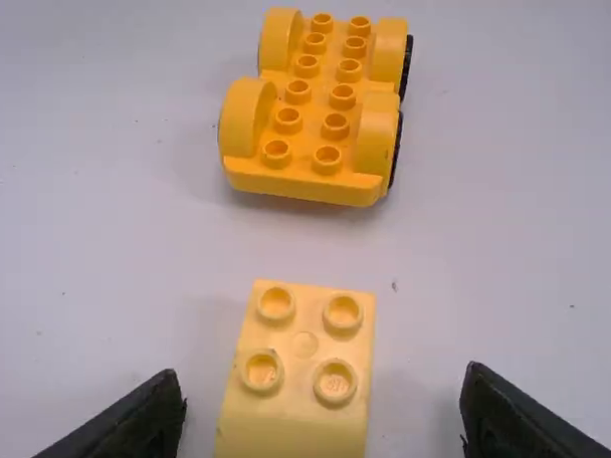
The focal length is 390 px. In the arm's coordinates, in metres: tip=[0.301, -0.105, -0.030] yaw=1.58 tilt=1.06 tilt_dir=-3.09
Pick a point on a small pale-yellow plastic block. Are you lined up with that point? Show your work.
Small pale-yellow plastic block: at (293, 402)
Going straight down, the gripper lands at: (321, 387)
Error right in the image ≈ -0.005 m
Error up in the image ≈ -0.007 m
Image right, in the arm's axes = (cos(yaw), sin(yaw)) = (cos(1.58), sin(1.58)) = (-0.009, 1.000)
Image up, in the arm's axes = (-sin(yaw), cos(yaw)) = (-1.000, -0.009)
Move = error right × image right + error up × image up = -0.005 × (-0.009, 1.000) + (-0.007) × (-1.000, -0.009) = (0.007, -0.005) m
Target = tip + move = (0.301, -0.105) + (0.007, -0.005) = (0.308, -0.110) m
Length of the move = √(0.007² + (-0.005)²) = 0.009 m
Lined up (within 0.02 m)? 0.009 < 0.02, so yes
